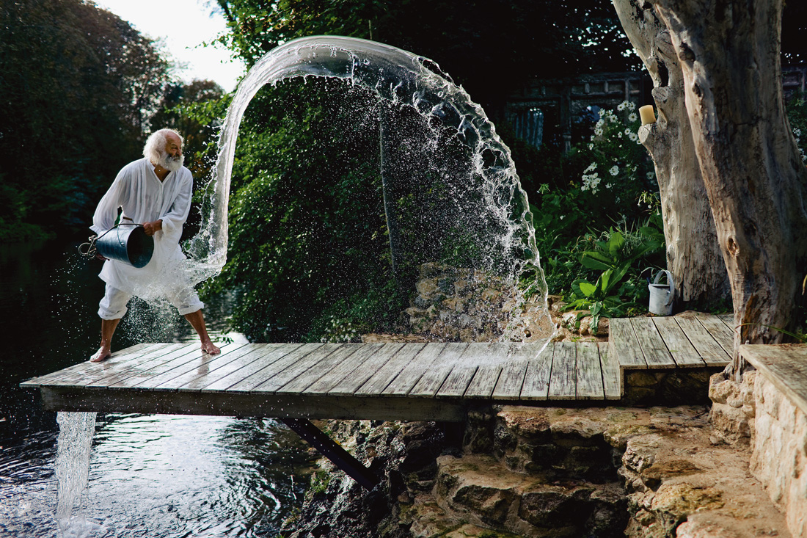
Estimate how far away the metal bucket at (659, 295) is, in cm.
490.6
